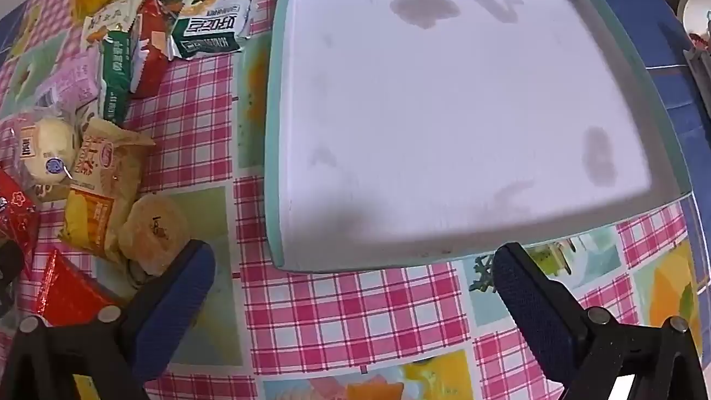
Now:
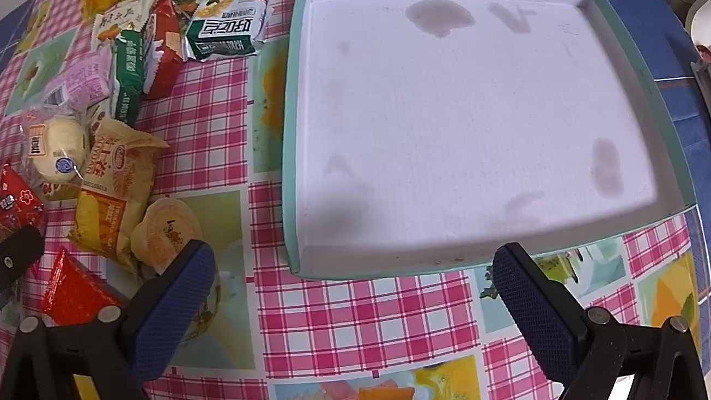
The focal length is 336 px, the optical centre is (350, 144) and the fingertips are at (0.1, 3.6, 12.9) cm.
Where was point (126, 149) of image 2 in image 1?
[113, 147]
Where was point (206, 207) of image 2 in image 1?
[192, 204]
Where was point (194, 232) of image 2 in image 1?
[180, 229]
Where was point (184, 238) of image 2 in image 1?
[171, 235]
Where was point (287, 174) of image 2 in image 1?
[270, 168]
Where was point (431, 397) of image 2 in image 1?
[421, 392]
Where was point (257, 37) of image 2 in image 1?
[241, 34]
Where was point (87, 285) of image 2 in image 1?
[78, 284]
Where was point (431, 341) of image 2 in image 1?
[420, 335]
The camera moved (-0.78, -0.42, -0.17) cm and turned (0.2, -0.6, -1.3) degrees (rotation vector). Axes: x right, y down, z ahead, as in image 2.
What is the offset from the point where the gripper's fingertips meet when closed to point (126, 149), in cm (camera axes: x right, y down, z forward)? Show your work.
Same point in image 1: (113, 147)
Lens distortion: too large to triangulate
Depth by eye ≈ 18.6 cm
Right of the camera ≈ -14.8 cm
Down from the camera ≈ 0.3 cm
Offset = (right, down, depth) - fingertips = (-14.8, 0.3, 18.6) - (0.1, 3.6, 12.9) = (-14.9, -3.3, 5.7) cm
Would closing now pinch that exact spot? no
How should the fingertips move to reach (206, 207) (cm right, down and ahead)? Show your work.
Same point in image 1: (192, 204)
Lens distortion: too large to triangulate
Depth by eye ≈ 20.5 cm
Right of the camera ≈ -9.5 cm
Down from the camera ≈ 4.2 cm
Offset = (right, down, depth) - fingertips = (-9.5, 4.2, 20.5) - (0.1, 3.6, 12.9) = (-9.6, 0.6, 7.6) cm
Would closing now pinch that exact spot? no
